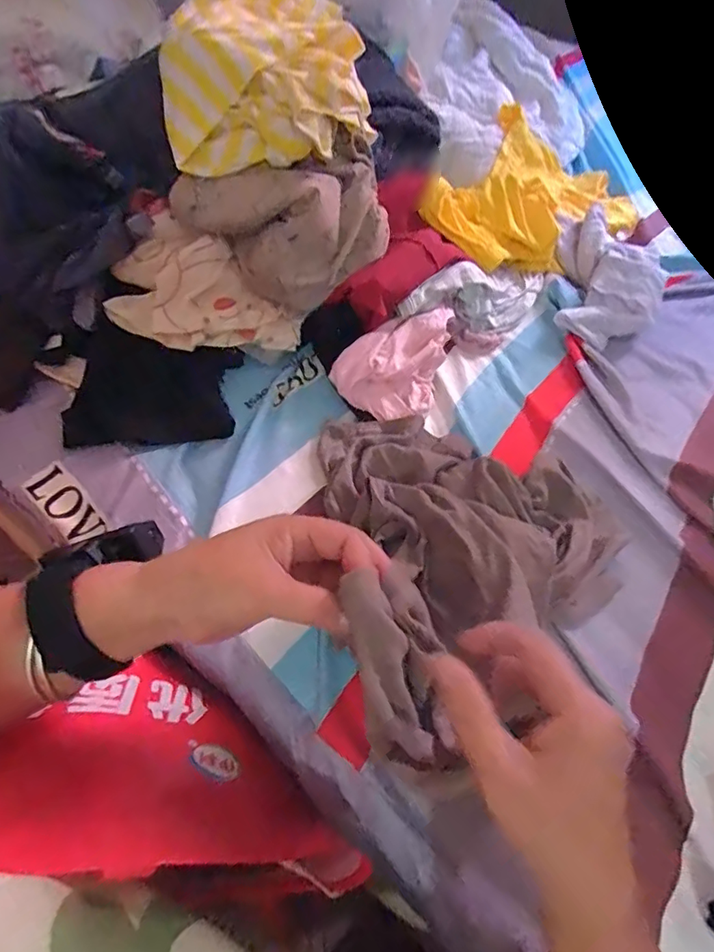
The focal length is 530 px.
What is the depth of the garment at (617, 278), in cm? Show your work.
Opposite edges: (559, 241), (652, 319)
Real size ≈ 14.6 cm
Size in the image = √((652 - 559)² + (319 - 241)²) = 121 px
Distance = focal length × real size / size in the image = 530 × 14.6 / 121 = 64.0 cm
